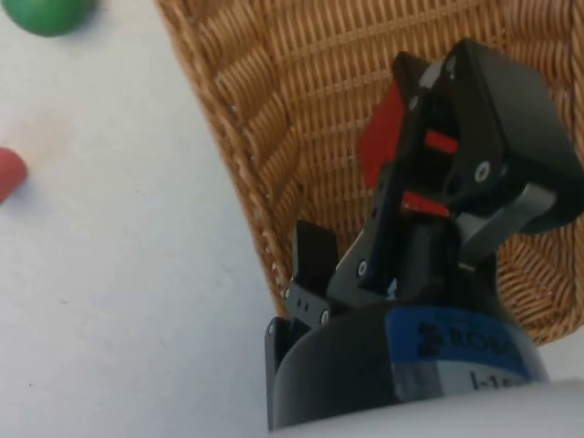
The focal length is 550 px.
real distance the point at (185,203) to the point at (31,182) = 0.104 m
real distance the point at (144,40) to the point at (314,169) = 0.125 m
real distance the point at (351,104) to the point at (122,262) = 0.209 m
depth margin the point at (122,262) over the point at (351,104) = 0.090 m
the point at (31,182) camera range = 0.379 m
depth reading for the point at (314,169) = 0.350 m
